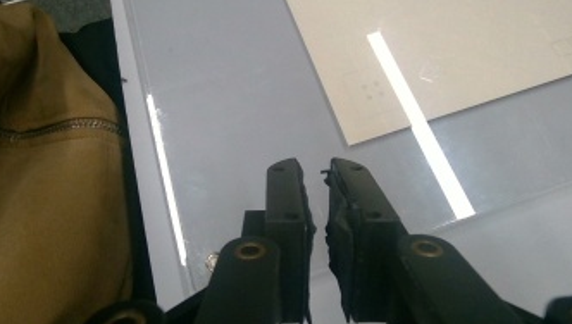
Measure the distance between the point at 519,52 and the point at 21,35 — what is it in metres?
0.277

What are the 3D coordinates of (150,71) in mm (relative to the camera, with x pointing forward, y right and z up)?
(198, -72, 48)

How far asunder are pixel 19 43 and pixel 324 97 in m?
0.182

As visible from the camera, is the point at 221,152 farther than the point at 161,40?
No

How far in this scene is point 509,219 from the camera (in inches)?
6.32

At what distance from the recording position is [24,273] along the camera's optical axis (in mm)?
176

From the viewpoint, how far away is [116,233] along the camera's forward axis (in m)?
0.210

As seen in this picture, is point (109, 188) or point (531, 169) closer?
point (531, 169)

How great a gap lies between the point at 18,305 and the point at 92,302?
3.3 cm

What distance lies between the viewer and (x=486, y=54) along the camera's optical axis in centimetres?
18.9

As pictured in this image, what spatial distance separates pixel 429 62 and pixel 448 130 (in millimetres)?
37

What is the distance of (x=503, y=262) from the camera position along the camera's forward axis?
0.154 metres

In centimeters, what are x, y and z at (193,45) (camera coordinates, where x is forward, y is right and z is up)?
(20.2, -5.0, 6.3)

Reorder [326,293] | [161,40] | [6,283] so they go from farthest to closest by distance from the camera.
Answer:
1. [161,40]
2. [6,283]
3. [326,293]

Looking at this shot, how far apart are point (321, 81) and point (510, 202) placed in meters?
0.102

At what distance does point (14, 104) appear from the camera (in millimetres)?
220

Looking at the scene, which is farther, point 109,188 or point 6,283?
point 109,188

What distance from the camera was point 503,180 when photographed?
166 mm

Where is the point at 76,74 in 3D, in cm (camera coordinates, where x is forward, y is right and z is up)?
(23.9, -13.5, 5.6)

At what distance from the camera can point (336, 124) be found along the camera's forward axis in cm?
18.2

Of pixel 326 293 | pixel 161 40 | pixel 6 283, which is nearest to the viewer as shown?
pixel 326 293

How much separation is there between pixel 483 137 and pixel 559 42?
0.226 feet

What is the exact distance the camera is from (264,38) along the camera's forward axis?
0.201m
